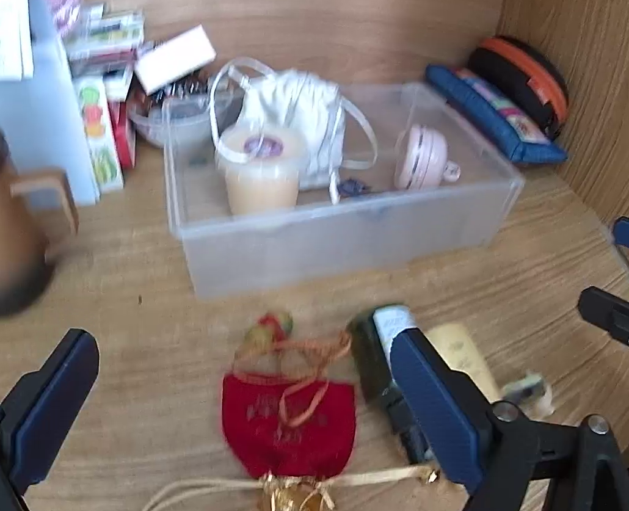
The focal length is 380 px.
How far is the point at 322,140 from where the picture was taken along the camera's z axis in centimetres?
28.8

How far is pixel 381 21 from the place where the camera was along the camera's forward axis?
398 mm

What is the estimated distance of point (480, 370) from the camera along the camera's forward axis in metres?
0.21

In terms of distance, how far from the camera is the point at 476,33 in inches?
17.63

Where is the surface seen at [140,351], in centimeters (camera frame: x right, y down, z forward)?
(-10.7, 6.3, 21.1)

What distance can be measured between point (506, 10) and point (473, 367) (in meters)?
0.51

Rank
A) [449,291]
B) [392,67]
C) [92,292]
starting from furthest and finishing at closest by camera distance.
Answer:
[392,67]
[449,291]
[92,292]

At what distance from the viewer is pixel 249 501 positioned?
16.5 cm

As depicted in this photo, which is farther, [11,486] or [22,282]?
[22,282]

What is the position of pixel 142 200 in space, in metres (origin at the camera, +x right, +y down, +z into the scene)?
(-0.150, -0.048, 0.301)

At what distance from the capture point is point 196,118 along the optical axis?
30.2 centimetres

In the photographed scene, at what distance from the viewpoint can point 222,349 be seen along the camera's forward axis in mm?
224

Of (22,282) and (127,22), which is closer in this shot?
(22,282)

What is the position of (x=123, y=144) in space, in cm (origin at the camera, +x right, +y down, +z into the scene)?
(-16.6, -9.8, 28.9)

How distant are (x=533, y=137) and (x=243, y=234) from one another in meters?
0.37

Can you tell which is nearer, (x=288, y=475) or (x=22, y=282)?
(x=288, y=475)

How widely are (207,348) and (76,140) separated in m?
0.20

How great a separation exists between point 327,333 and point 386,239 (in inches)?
2.95

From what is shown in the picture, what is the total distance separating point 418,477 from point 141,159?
36.2 cm

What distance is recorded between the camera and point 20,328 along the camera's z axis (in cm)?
19.9

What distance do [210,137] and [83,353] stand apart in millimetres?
276

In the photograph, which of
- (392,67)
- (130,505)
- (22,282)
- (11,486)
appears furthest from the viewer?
(392,67)

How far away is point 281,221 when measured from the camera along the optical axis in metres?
0.20
